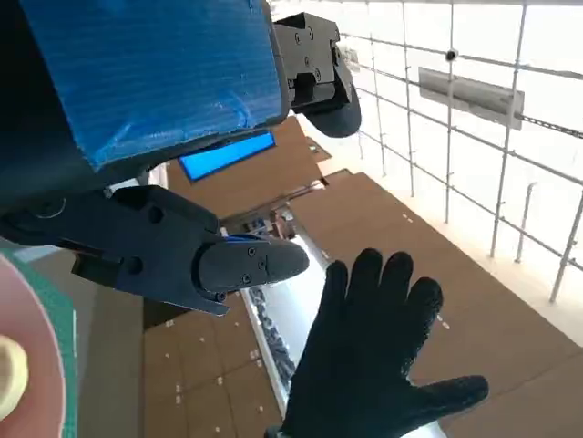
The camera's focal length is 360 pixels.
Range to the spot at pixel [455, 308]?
Looks like 223.2 centimeters.
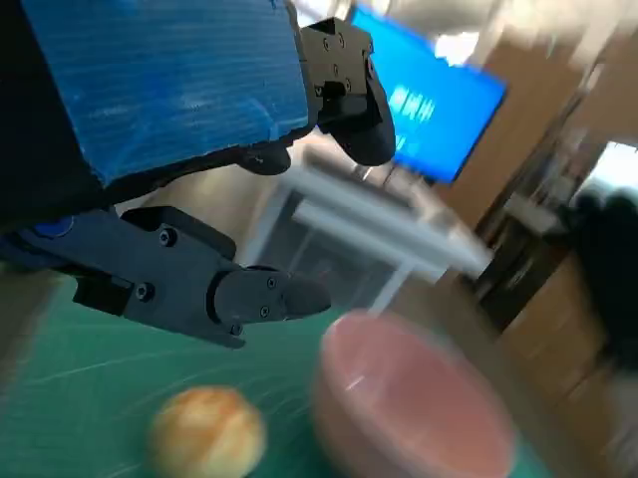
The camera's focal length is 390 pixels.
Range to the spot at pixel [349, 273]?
Looks like 131.6 centimeters.
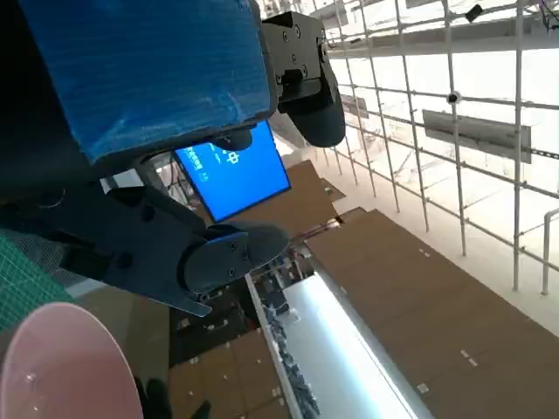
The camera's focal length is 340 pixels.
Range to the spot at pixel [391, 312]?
Looks like 247.2 centimeters.
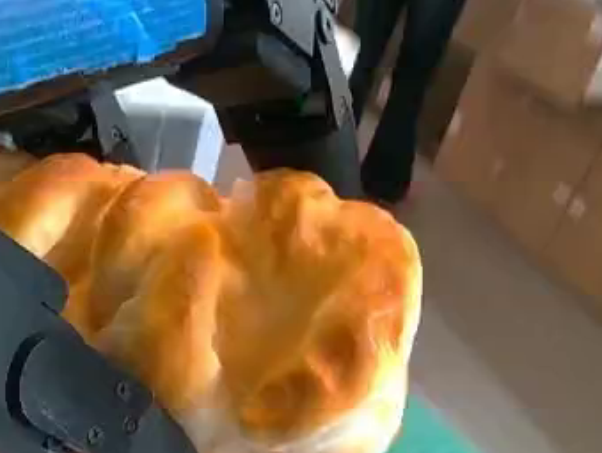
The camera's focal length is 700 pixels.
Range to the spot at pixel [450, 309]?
Looks like 203.4 centimeters.
